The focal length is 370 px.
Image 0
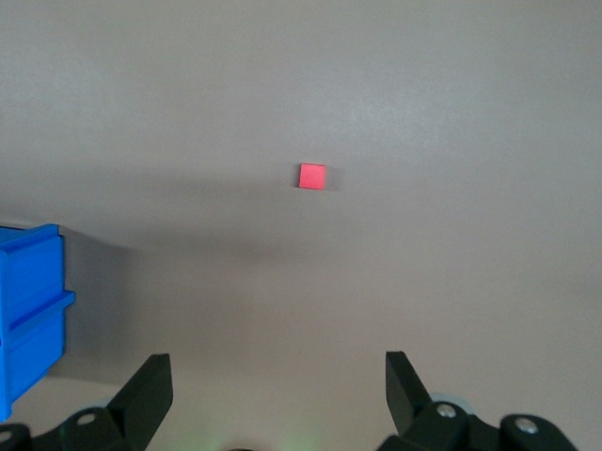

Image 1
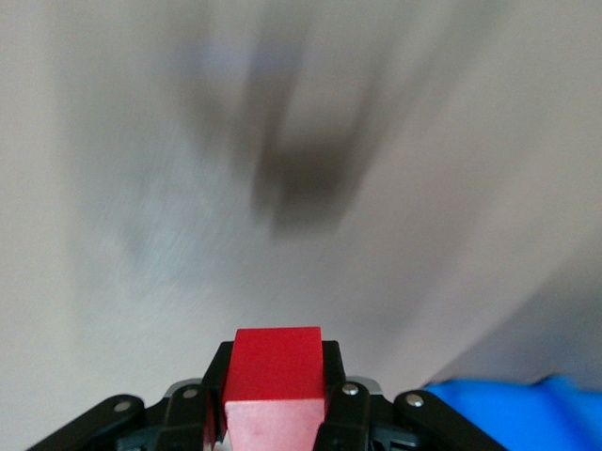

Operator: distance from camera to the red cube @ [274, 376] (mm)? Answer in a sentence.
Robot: The estimated depth of the red cube @ [274, 376] from the camera is 129 mm.
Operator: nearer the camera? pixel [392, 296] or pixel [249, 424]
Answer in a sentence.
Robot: Out of pixel [392, 296] and pixel [249, 424], closest to the camera is pixel [249, 424].
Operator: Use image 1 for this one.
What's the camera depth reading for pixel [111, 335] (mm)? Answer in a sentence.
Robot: Seen from the camera, pixel [111, 335] lies at a depth of 248 mm.
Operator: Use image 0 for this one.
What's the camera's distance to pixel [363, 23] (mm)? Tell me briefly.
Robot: Pixel [363, 23] sits 519 mm from the camera.
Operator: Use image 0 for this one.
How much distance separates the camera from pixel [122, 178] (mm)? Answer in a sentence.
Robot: The distance between the camera and pixel [122, 178] comes out to 583 mm.
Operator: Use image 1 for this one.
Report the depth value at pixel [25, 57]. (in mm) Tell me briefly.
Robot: Judging by eye, pixel [25, 57] is 146 mm from the camera.
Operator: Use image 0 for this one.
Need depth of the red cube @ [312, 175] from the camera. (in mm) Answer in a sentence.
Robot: Judging by eye, the red cube @ [312, 175] is 557 mm from the camera.
